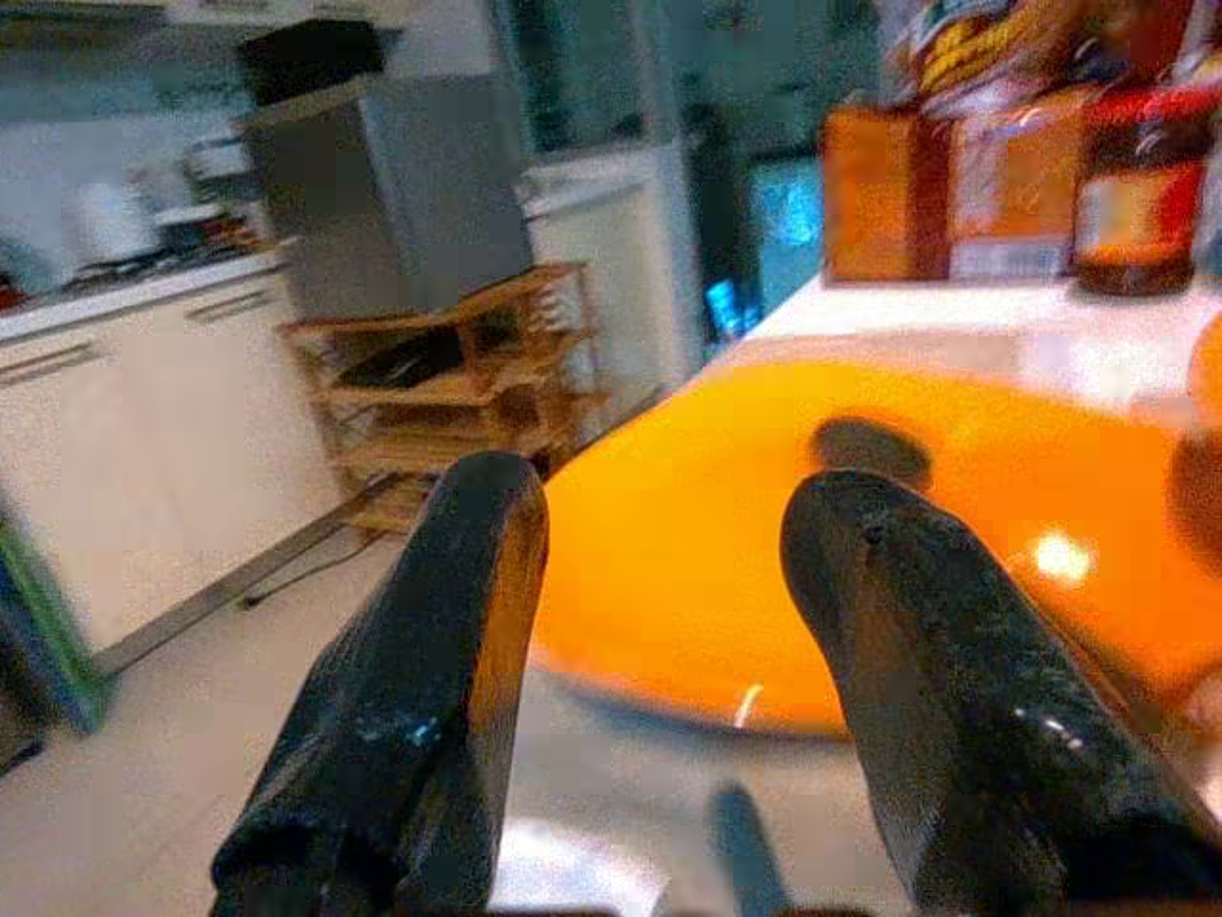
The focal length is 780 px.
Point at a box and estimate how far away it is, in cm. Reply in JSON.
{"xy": [884, 157], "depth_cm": 51.8}
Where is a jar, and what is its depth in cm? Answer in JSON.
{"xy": [1152, 138], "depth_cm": 41.7}
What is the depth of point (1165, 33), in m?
0.417
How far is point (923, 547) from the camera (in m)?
0.074
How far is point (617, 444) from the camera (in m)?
0.320
